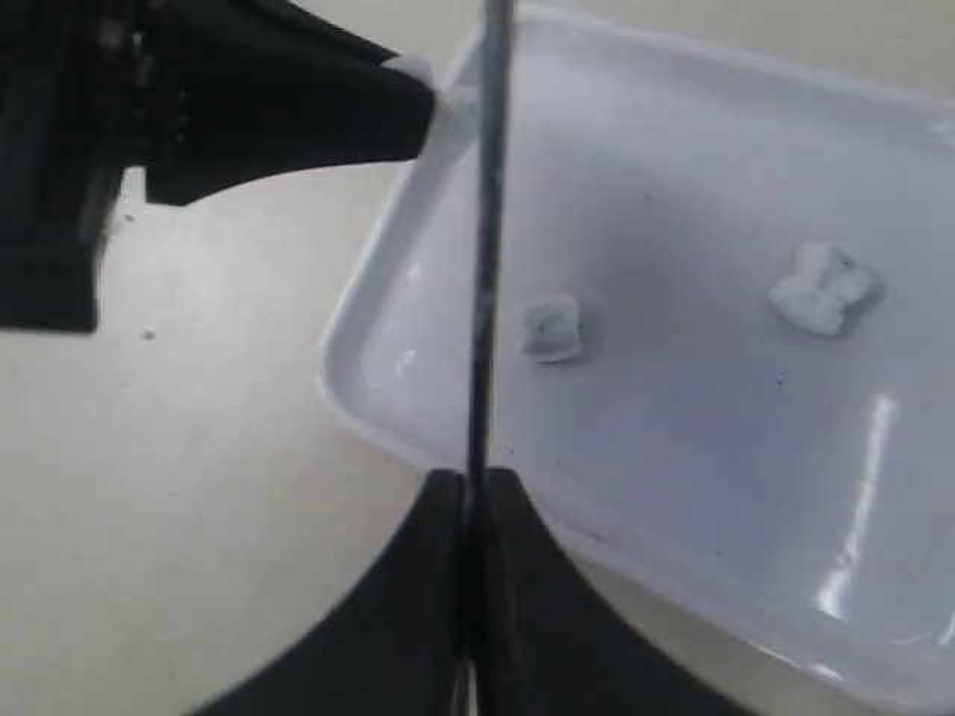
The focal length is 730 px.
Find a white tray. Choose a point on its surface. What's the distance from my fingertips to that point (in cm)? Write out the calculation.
Where the fingertips would meet: pixel (472, 522), depth ≈ 12.0 cm
White tray: pixel (751, 466), depth ≈ 25.9 cm
Ahead = object depth - fingertip depth = 25.9 - 12.0 = 13.9 cm
Right of the fingertips ≈ 9.7 cm
Down from the fingertips ≈ 1.7 cm
Distance = sqrt(ahead^2 + right^2 + down^2) = sqrt(13.9^2 + 9.7^2 + 1.7^2) = 17.0 cm
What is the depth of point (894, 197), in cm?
26.3
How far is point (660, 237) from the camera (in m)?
0.285
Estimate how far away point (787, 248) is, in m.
0.270
